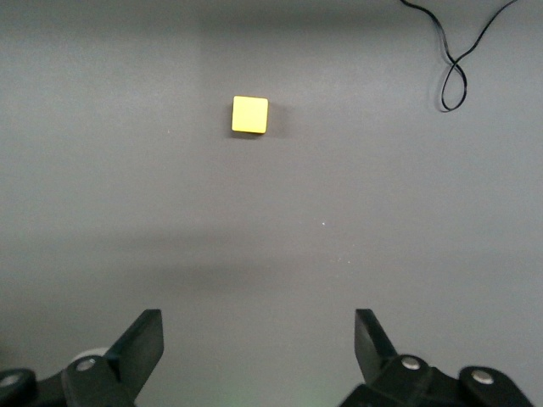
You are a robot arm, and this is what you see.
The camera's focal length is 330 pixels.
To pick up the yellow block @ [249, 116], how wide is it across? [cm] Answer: The yellow block @ [249, 116] is approximately 5.0 cm in width.
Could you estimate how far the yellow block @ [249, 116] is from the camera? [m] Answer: The depth of the yellow block @ [249, 116] is 0.490 m.
